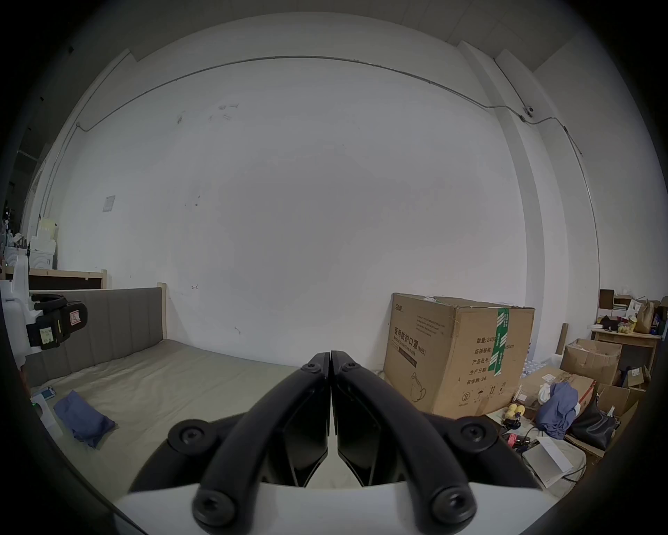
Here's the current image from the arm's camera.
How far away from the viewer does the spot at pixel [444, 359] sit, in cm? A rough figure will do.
approximately 57 cm
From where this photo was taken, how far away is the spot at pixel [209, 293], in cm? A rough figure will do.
approximately 108 cm
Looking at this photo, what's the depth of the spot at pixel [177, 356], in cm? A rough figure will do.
approximately 84 cm
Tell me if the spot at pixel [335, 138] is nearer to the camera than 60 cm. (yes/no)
no
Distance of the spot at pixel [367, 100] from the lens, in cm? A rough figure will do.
approximately 122 cm
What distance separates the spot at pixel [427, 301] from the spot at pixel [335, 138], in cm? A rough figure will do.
approximately 118 cm
